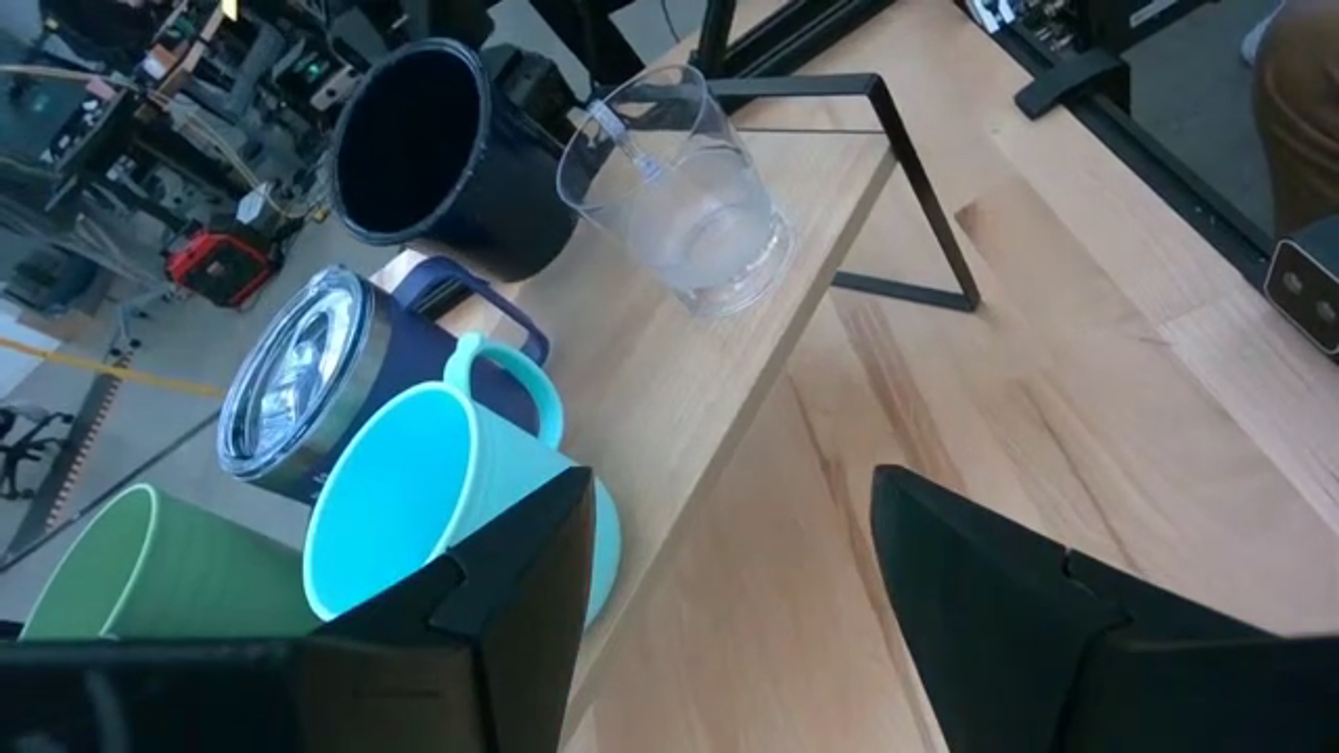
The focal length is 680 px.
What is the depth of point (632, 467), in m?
0.30
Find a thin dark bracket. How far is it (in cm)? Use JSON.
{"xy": [852, 84], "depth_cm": 28.4}
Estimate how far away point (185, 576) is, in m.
0.25
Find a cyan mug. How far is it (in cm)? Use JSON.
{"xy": [440, 467], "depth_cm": 27.1}
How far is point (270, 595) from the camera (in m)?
0.28
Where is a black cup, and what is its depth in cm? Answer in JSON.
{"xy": [444, 155], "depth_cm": 35.9}
